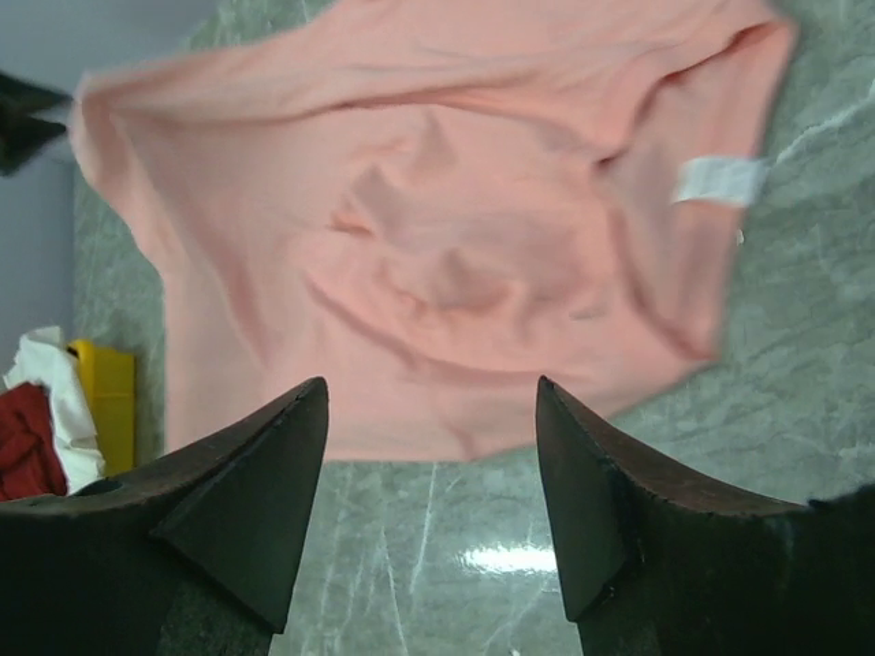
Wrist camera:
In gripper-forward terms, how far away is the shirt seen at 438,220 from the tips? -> 20.5 centimeters
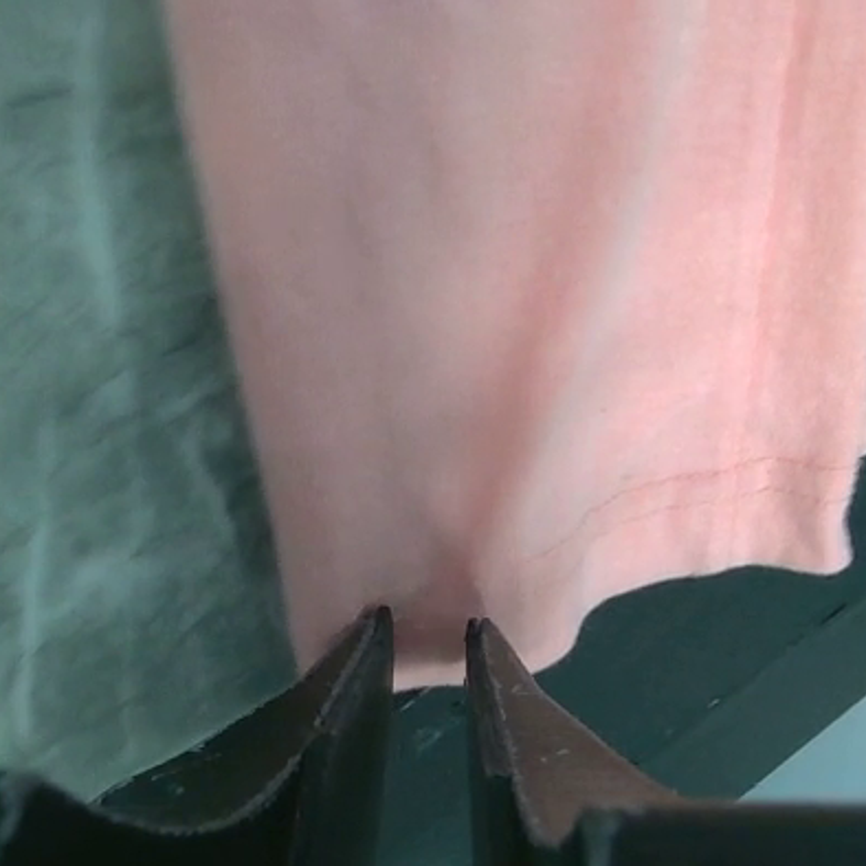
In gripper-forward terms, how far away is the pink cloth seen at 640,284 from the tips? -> 4.7 centimeters
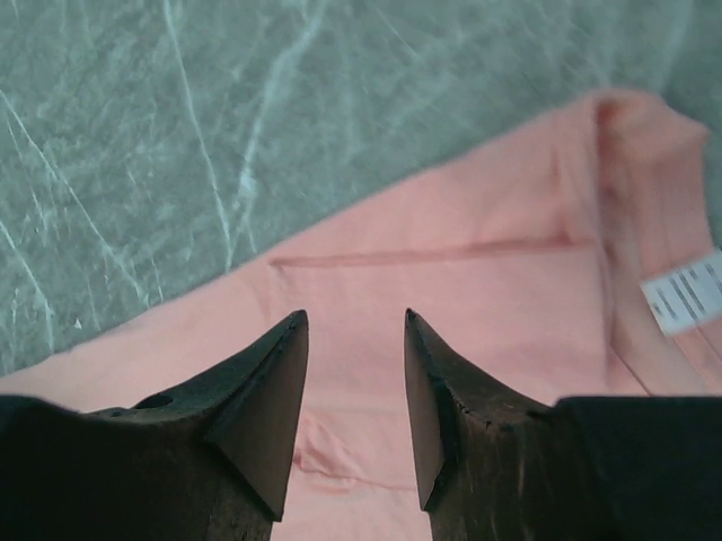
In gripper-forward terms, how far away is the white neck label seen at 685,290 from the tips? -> 3.5 centimeters
